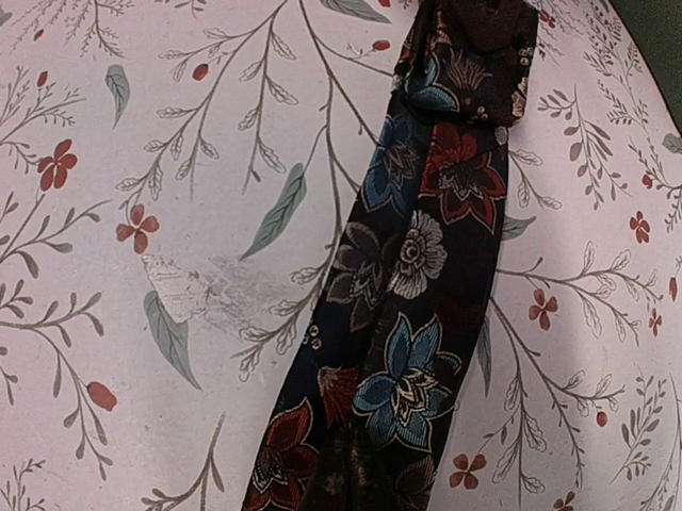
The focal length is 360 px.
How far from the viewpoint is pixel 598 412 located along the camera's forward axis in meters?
0.111

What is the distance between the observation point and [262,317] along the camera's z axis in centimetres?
10.3

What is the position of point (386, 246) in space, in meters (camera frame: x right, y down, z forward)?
(0.013, -0.002, 0.104)

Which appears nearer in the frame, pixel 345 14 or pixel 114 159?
pixel 114 159

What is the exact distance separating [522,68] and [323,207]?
0.284 feet

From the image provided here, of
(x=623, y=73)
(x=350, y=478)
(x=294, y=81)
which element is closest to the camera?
(x=350, y=478)

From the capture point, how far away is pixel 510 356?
0.111 m

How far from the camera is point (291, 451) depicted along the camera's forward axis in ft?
0.293

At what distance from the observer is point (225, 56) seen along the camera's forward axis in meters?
0.120

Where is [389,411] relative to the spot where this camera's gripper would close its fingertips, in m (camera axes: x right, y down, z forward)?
(0.012, -0.008, 0.001)

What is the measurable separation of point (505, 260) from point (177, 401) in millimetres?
116

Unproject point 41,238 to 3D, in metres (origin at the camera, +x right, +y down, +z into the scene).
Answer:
(-0.105, -0.005, 0.096)

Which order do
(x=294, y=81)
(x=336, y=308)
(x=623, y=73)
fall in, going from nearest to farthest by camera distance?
(x=336, y=308) < (x=294, y=81) < (x=623, y=73)

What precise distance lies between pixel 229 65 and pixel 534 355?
153mm

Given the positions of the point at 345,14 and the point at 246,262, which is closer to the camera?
the point at 246,262

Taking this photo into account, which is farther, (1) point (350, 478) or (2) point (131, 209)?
(2) point (131, 209)

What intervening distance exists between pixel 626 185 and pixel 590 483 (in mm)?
136

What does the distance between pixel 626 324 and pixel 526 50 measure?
0.118 m

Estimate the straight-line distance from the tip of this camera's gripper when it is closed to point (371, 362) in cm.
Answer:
2.4

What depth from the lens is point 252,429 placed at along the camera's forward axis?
9.5 centimetres

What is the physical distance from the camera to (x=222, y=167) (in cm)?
11.1

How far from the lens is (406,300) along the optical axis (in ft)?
0.328

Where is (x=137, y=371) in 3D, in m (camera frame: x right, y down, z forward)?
(-0.061, 0.036, 0.094)

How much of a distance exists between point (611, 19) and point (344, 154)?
24.4 centimetres

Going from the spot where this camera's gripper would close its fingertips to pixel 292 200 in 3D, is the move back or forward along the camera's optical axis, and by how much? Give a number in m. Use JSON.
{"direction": "forward", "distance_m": 0.018}

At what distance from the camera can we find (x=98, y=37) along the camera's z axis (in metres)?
0.115

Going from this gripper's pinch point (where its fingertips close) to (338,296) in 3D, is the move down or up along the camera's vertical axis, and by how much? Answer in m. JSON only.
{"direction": "up", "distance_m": 0.040}
